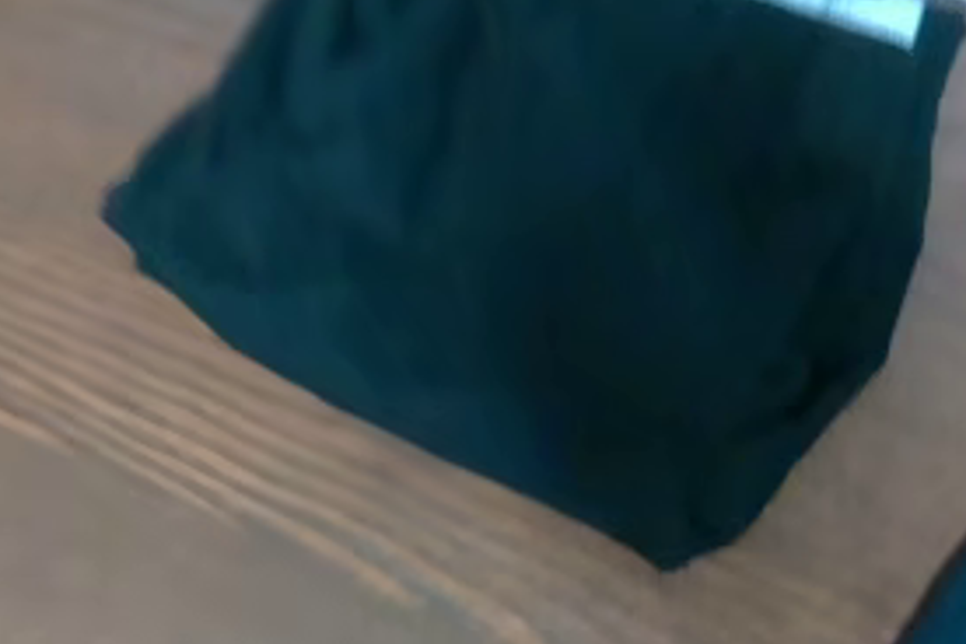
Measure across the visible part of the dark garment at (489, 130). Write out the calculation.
True size ≈ 28.2 cm
Endpoints: (259, 16), (892, 332)
Size in pixels = √((892 − 259)² + (332 − 16)²) = 707 px
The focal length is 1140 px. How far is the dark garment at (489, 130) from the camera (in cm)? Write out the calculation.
Distance from the camera = focal length × true size / size in pixels = 1140 × 28.2 / 707 = 45.5 cm
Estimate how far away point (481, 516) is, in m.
0.446
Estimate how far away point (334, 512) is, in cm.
45.0
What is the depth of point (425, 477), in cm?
45.2
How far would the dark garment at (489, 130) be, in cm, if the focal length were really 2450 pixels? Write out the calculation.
Distance from the camera = focal length × true size / size in pixels = 2450 × 28.2 / 707 = 97.7 cm
